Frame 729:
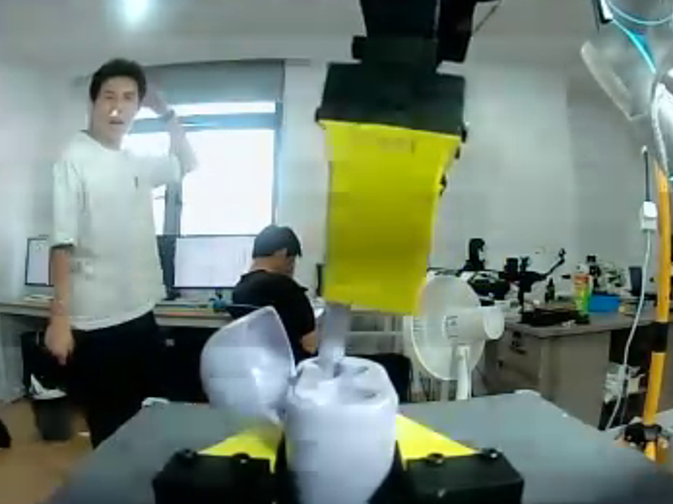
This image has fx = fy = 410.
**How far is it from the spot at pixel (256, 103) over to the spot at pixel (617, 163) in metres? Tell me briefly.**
My estimate is 2.99 meters.

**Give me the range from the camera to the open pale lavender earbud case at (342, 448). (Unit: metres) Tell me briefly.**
Maybe 0.09 meters.

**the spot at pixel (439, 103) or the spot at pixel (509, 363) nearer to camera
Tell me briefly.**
That's the spot at pixel (439, 103).

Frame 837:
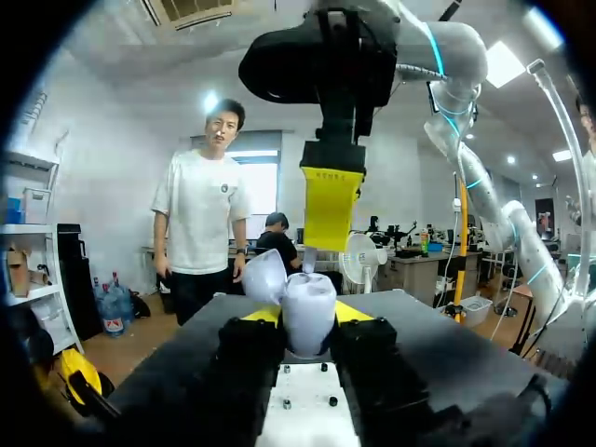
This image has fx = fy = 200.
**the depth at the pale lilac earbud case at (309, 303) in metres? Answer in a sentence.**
The pale lilac earbud case at (309, 303) sits about 0.09 meters away.

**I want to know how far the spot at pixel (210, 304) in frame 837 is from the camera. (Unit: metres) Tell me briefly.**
The depth is 0.52 meters.

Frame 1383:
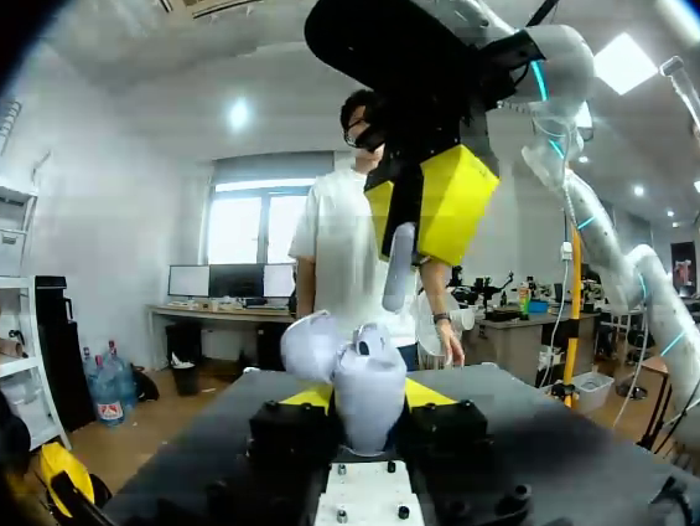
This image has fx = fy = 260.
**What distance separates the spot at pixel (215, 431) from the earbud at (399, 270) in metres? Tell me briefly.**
Best guess: 0.41 meters.

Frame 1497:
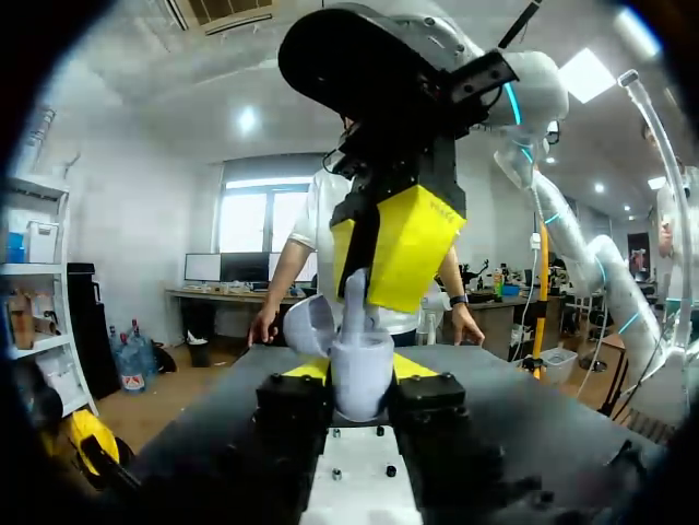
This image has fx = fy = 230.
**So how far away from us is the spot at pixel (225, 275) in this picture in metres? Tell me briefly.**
Close to 2.35 meters.

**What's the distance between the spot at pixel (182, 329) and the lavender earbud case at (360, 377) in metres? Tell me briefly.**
Best guess: 3.16 meters.

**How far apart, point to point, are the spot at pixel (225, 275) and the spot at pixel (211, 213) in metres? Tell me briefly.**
1.06 meters

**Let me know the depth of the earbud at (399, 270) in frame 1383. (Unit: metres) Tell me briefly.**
Around 0.09 meters.

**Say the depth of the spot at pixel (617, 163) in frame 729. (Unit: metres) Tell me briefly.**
Depth: 2.78 meters.

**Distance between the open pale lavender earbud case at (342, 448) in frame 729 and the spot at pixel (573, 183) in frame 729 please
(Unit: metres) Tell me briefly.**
Around 3.31 meters.

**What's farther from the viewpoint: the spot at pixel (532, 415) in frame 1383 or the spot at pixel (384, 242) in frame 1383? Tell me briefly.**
That's the spot at pixel (532, 415) in frame 1383.

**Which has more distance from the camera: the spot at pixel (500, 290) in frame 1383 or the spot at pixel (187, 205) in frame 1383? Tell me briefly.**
The spot at pixel (187, 205) in frame 1383 is further away.

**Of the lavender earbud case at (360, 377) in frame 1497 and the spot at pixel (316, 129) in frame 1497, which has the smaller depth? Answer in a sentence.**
That would be the lavender earbud case at (360, 377) in frame 1497.

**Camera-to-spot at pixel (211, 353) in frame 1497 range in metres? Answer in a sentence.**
The camera is 2.01 meters from the spot at pixel (211, 353) in frame 1497.

